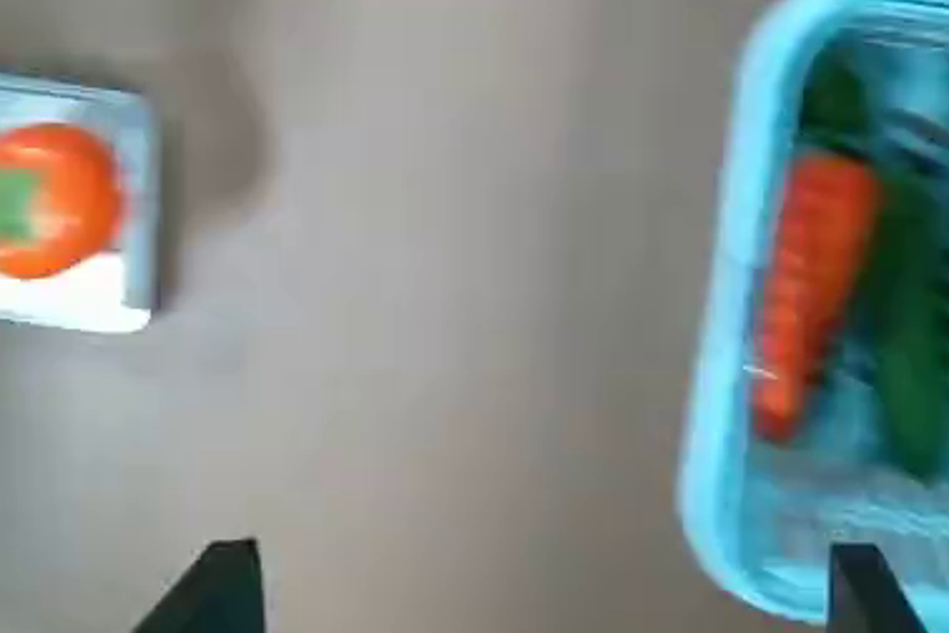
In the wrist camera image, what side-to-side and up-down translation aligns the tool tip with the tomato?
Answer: 28.3 cm to the left, 2.4 cm up
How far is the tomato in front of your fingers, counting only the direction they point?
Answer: ~34.1 cm
